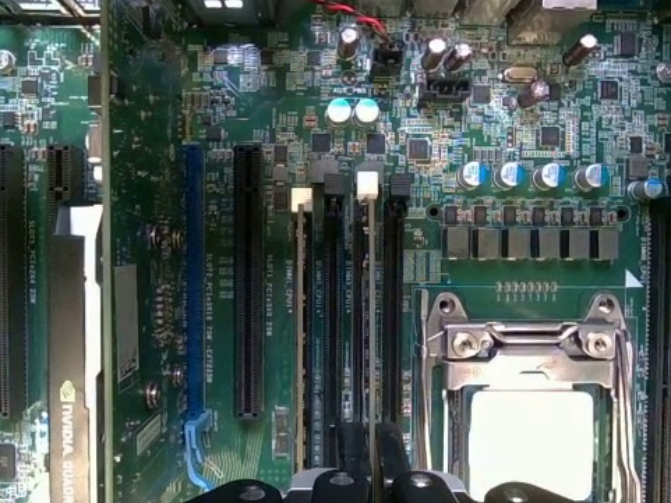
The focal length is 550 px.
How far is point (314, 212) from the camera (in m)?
0.18
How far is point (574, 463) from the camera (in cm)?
18.5
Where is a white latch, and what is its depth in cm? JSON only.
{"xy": [368, 183], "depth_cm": 17.0}
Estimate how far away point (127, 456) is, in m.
0.13
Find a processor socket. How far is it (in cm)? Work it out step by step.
Location: (530, 420)
Edges: (445, 407), (632, 407)
Size in the image = 632 − 445 = 187 px
True size ≈ 6.6 cm
Distance = focal length × true size / size in the image = 550 × 6.6 / 187 = 19.4 cm
